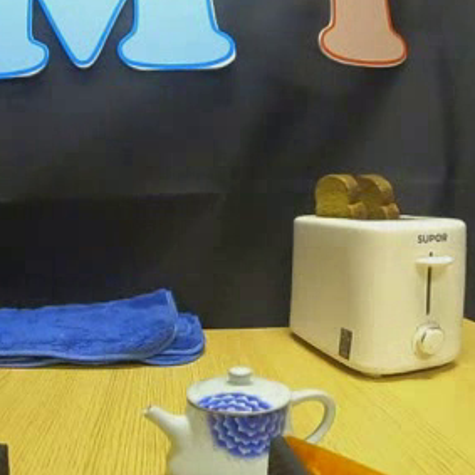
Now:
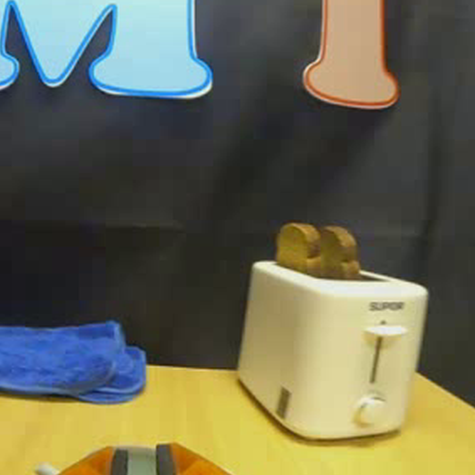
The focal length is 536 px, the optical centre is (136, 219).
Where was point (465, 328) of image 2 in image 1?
out of view
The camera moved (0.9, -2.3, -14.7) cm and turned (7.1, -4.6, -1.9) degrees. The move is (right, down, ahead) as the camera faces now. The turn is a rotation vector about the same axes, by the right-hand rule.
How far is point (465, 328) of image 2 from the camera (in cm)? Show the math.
In image 1: out of view, so can't triangulate
Depth by eye ≈ 64.4 cm
